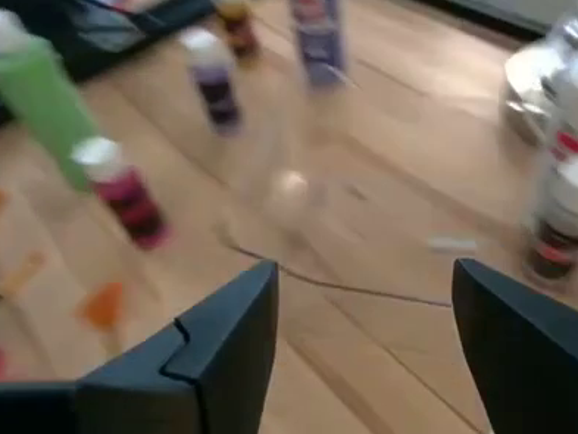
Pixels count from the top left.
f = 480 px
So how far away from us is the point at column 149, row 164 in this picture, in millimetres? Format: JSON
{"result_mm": 478}
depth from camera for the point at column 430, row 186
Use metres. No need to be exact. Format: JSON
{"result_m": 0.40}
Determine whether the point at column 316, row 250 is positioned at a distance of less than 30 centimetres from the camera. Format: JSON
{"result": false}
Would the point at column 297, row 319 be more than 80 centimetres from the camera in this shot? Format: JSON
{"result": false}
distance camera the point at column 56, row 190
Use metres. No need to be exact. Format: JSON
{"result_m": 0.48}
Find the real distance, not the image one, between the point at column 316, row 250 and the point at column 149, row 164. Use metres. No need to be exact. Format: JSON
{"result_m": 0.20}
